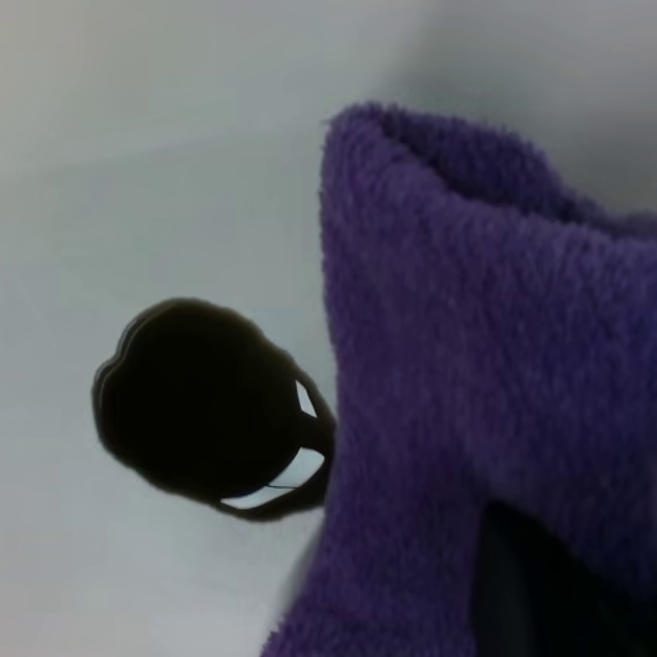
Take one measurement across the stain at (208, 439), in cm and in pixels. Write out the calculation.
Real size ≈ 3.9 cm
Endpoints: (172, 493), (272, 344)
Size in the image = √((272 − 172)² + (493 − 344)²) = 179 px
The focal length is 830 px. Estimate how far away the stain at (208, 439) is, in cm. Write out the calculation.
Distance from the camera = focal length × real size / size in the image = 830 × 3.9 / 179 = 18.1 cm
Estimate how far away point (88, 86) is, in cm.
17.7
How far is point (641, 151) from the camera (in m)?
0.157
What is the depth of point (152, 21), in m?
0.174
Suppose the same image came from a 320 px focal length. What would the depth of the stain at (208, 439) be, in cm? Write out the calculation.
Distance from the camera = focal length × real size / size in the image = 320 × 3.9 / 179 = 7.0 cm
